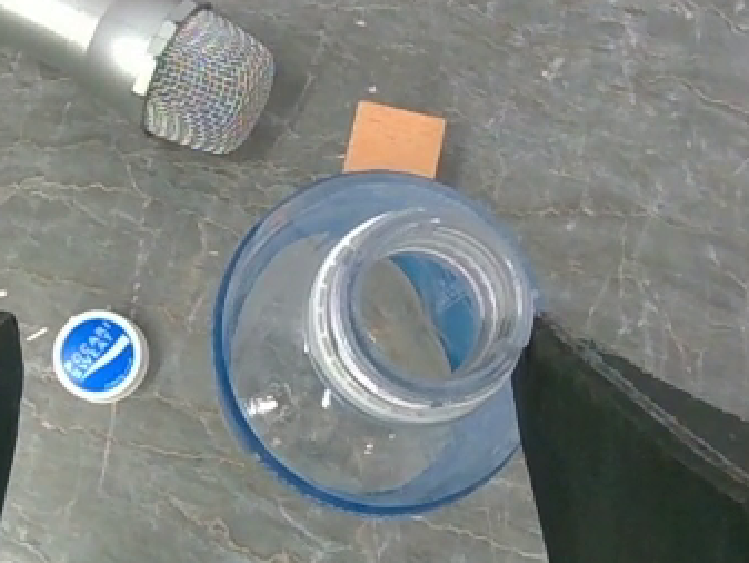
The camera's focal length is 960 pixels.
> So to get the bottle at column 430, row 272 to the cap at column 103, row 361, are we moving it closer to the camera or farther from the camera?
farther
> Starting at the cap at column 103, row 361 in the picture, would you move down or up to reach the bottle?
up
> Given that the cap at column 103, row 361 won't move, must the bottle go left or right to reach it?
left
> Is the cap at column 103, row 361 less than 0.05m wide?
yes
